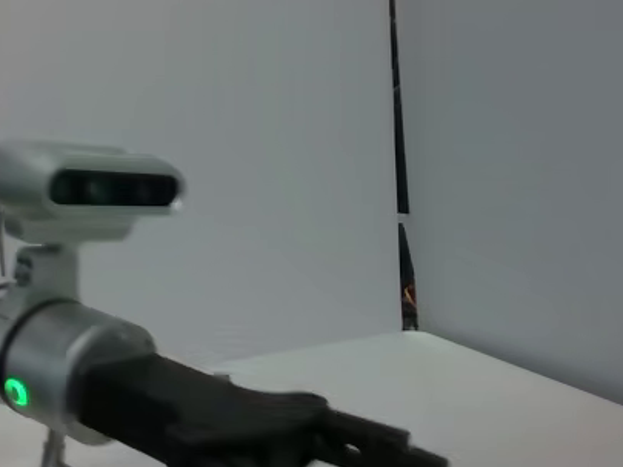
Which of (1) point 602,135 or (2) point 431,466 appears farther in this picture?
(1) point 602,135

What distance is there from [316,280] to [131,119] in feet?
0.819

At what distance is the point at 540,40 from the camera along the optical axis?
77.6 centimetres

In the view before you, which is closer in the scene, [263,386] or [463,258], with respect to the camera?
[263,386]

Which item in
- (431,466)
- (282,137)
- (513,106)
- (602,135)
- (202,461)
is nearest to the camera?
(202,461)

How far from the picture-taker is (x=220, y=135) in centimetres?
88.4

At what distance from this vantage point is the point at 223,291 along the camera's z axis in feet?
2.968

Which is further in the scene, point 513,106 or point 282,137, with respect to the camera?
point 282,137

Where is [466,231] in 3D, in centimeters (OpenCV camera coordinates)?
(15.1, -0.2, 91.3)

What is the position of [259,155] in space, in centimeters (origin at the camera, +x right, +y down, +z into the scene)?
(-5.1, -7.6, 90.3)

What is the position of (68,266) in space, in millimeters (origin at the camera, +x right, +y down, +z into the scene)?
(-125, 17, 477)

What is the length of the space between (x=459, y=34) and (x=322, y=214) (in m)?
0.220

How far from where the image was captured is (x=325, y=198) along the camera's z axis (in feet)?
3.082

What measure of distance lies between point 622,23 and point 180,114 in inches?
15.40

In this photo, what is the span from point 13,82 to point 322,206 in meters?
0.322

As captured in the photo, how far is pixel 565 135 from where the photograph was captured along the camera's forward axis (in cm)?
76.9

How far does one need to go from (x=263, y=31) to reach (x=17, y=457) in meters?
0.446

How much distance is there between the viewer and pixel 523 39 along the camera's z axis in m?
0.794

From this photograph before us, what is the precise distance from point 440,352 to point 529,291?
0.114 metres

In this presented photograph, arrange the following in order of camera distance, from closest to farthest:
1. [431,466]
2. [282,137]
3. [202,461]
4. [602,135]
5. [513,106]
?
[202,461] → [431,466] → [602,135] → [513,106] → [282,137]

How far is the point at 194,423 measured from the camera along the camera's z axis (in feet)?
1.251

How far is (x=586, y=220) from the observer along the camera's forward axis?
763 millimetres

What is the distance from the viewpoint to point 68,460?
67.5 centimetres
